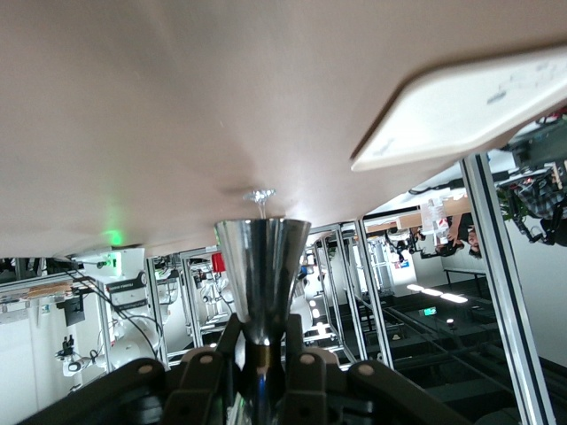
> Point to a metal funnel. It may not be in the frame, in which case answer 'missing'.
<262, 275>
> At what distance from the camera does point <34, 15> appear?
roughly 16.4 centimetres
